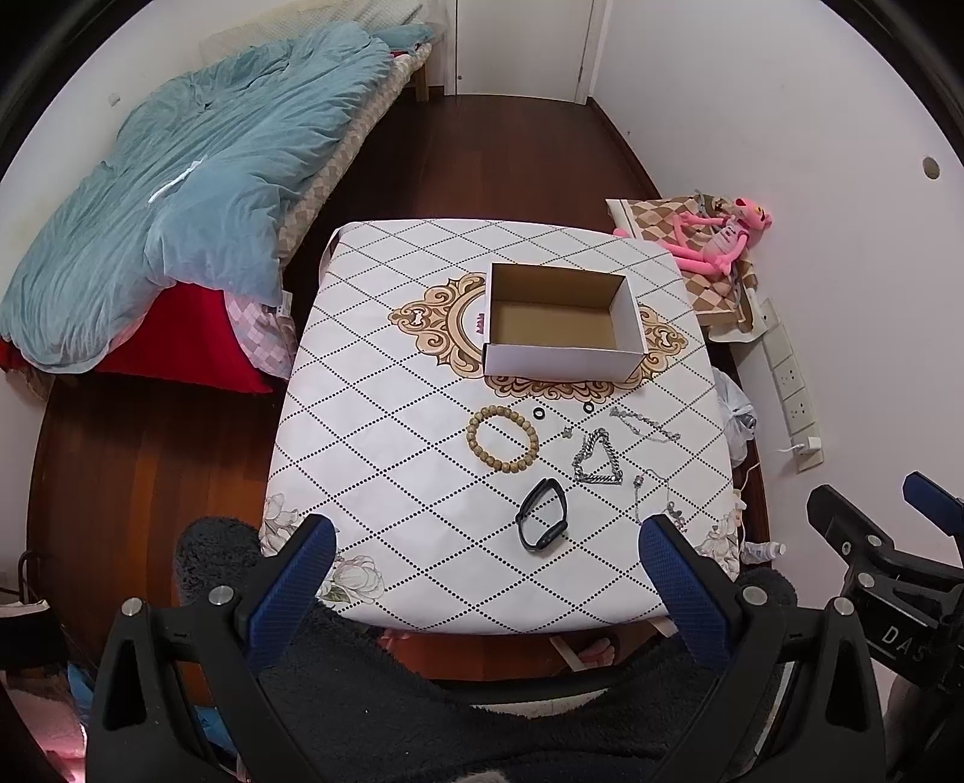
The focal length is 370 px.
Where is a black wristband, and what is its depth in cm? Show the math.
Pixel: (542, 523)
Opposite edges: (518, 533), (566, 497)
Apparent size = sqrt((566 - 518)**2 + (533 - 497)**2) = 60 px
Real size ~ 6.3 cm
Depth = focal length * real size / apparent size = 370 * 6.3 / 60 = 38.9 cm
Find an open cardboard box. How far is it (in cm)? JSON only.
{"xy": [560, 321], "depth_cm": 47.4}
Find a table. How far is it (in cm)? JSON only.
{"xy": [392, 434], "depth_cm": 40.6}
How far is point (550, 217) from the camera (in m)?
1.225
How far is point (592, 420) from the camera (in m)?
0.423
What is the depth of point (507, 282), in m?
0.454
